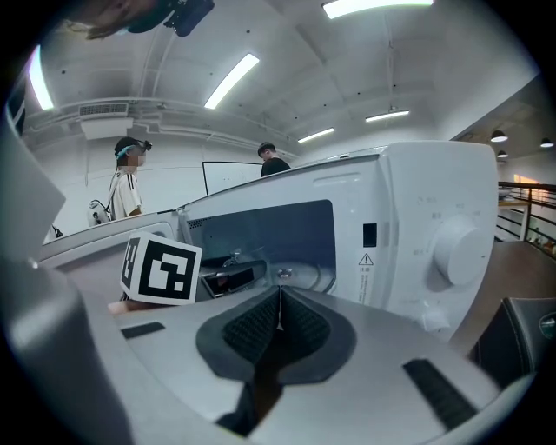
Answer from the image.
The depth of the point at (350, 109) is 326.7 centimetres.
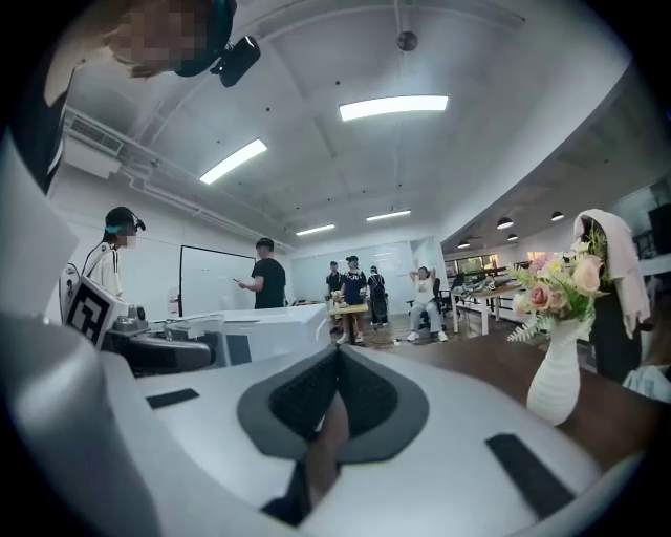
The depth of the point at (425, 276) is 295.5 centimetres.
